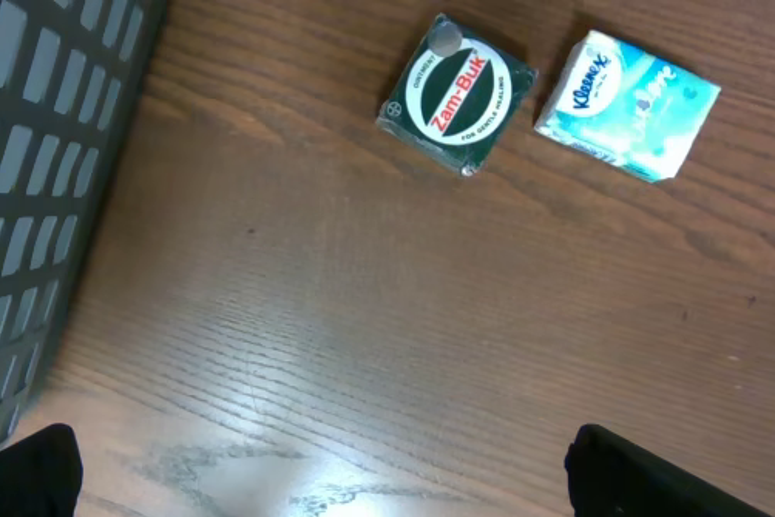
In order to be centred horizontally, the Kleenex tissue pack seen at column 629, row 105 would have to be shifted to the left.
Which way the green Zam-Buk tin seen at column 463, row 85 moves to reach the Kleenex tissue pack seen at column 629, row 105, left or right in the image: right.
